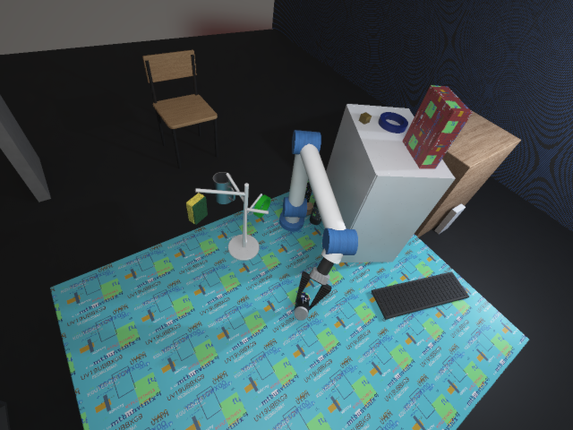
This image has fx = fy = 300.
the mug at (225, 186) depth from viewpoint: 1.2 m.
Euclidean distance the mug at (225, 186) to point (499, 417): 2.1 m.
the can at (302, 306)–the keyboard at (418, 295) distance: 0.6 m.
